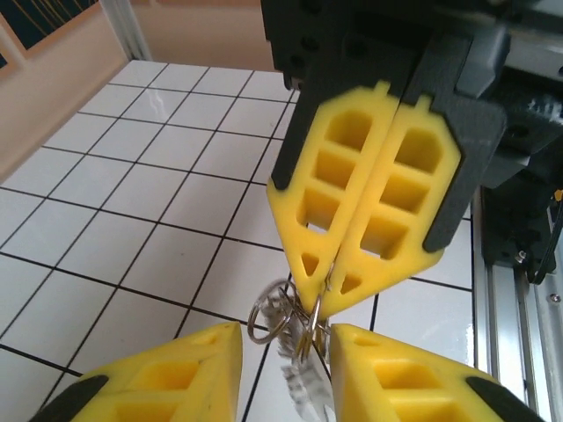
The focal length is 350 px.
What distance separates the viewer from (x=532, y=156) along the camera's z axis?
1.130 ft

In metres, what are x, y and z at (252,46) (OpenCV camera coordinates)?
(-0.057, -0.353, 0.732)

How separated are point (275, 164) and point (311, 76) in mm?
27

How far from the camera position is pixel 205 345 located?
0.252 feet

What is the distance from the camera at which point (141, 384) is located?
0.064 meters

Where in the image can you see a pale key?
[303, 391]

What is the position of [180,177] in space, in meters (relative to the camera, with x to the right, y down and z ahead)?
(-0.151, -0.055, 0.531)

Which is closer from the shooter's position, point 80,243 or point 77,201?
point 80,243

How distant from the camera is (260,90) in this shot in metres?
0.653

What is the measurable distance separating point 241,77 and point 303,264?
25.87 inches

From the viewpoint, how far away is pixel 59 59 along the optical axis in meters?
0.661

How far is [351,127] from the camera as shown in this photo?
0.327ft

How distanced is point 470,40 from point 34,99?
75.3cm

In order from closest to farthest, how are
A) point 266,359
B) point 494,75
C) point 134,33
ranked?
point 494,75 → point 266,359 → point 134,33

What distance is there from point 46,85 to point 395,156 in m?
0.759

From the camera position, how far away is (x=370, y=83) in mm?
94

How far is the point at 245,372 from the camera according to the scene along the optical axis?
1.143 ft

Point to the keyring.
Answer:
[266, 312]

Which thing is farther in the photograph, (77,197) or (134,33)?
(134,33)
